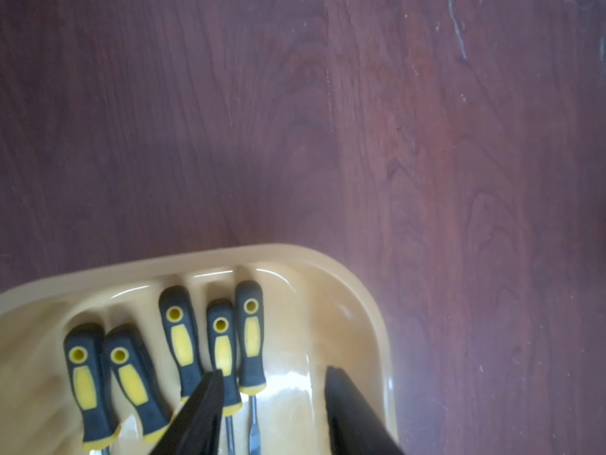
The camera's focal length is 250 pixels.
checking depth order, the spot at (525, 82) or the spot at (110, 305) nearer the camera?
The spot at (110, 305)
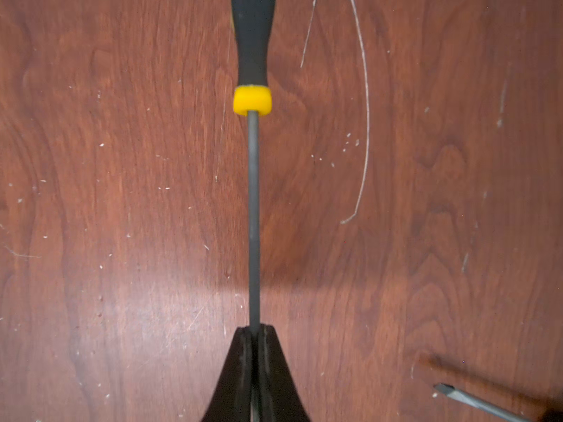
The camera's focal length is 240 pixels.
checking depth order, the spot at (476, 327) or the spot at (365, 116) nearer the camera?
The spot at (365, 116)
